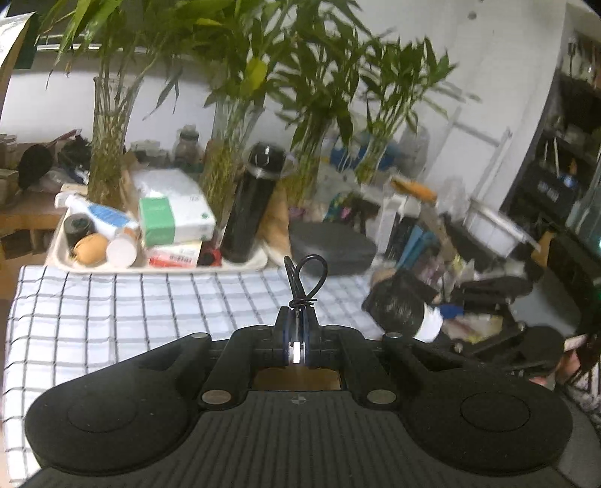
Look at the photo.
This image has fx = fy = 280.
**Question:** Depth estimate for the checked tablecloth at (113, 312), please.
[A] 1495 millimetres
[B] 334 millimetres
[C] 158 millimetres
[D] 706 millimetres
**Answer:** [B] 334 millimetres

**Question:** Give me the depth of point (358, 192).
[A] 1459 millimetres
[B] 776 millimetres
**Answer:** [B] 776 millimetres

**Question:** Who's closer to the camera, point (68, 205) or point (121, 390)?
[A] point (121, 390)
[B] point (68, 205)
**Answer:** [A] point (121, 390)

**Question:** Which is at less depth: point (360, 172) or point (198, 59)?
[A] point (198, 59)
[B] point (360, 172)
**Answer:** [A] point (198, 59)

